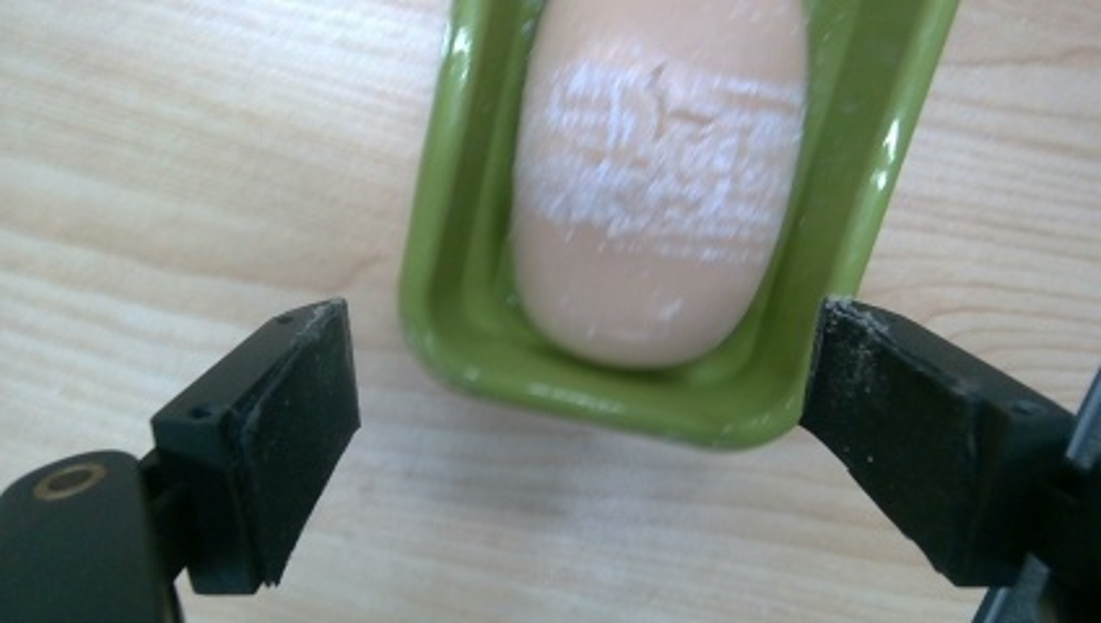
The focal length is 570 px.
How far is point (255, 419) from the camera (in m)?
0.066
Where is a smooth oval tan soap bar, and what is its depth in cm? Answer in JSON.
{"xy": [666, 86], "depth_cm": 10.4}
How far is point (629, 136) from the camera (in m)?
0.106
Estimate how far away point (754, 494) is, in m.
0.165
